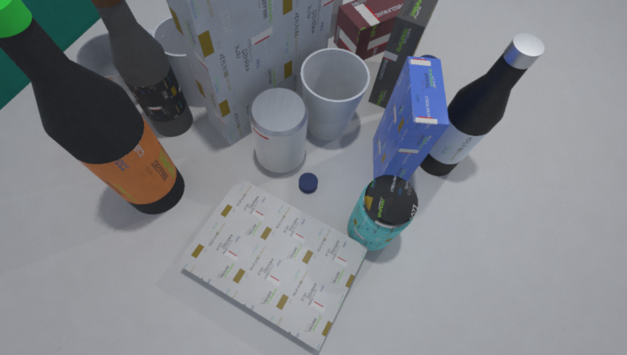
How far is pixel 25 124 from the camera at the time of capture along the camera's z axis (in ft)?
1.686

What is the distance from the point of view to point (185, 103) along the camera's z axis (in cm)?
50.0

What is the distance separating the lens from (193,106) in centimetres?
54.6

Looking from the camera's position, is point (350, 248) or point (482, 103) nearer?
point (482, 103)

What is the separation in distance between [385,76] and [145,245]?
0.414 metres

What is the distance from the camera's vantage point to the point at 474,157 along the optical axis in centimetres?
53.9

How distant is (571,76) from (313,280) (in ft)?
1.997

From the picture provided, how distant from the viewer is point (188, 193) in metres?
0.483

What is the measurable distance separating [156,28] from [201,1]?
0.202 meters

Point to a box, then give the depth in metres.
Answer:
(366,26), 0.541 metres

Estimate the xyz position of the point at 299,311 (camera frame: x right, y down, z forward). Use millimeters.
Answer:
(-17, 157, 397)

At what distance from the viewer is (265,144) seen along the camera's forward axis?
43.5cm

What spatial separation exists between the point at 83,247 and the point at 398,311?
416 mm

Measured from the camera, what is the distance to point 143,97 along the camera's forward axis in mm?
434

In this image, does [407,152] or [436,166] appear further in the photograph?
[436,166]

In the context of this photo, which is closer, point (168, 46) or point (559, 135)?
point (168, 46)

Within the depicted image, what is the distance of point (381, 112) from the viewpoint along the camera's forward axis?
56.5cm

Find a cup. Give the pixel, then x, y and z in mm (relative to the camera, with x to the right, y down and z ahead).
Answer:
(333,83), at (30, -142, 516)

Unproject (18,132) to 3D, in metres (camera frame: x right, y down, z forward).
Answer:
(-0.441, -0.067, 0.507)

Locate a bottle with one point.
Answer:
[481, 105]
